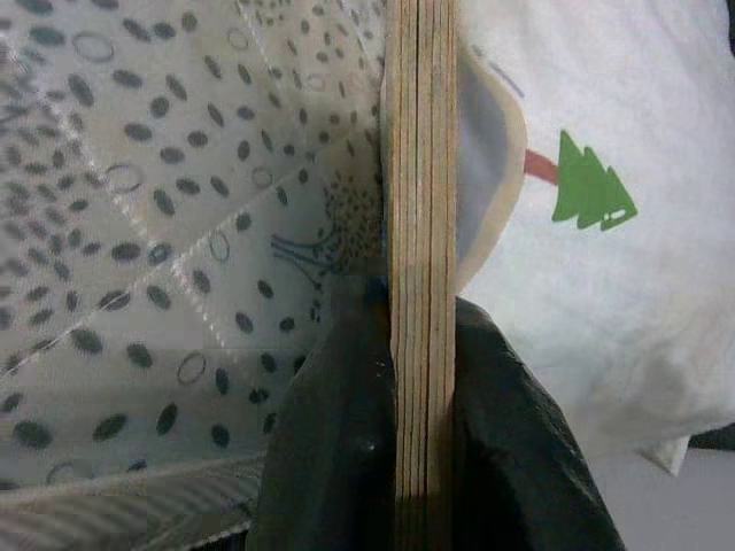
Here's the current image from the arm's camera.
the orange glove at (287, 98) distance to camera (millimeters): No orange glove in view
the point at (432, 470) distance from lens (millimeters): 67
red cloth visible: No
